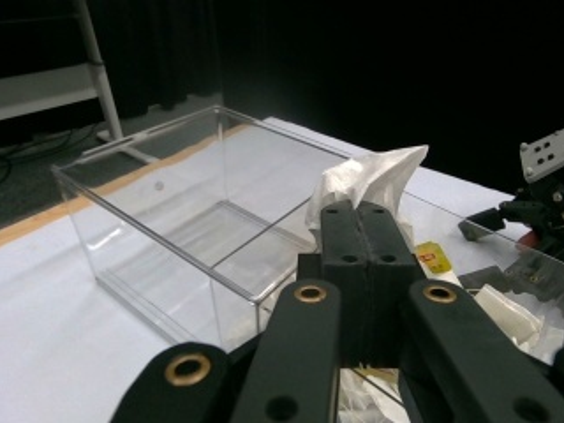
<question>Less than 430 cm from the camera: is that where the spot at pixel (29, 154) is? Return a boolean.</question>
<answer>true</answer>
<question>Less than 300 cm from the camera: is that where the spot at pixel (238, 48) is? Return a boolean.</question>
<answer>true</answer>
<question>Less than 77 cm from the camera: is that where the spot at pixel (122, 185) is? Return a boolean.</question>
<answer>true</answer>
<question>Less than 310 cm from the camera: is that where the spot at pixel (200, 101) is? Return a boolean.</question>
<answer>true</answer>
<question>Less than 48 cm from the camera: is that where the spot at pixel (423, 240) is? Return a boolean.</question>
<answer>true</answer>
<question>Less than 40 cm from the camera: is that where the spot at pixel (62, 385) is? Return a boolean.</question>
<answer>true</answer>
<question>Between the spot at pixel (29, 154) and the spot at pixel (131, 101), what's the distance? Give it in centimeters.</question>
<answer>around 55 cm</answer>
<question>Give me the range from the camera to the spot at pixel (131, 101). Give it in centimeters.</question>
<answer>around 208 cm</answer>
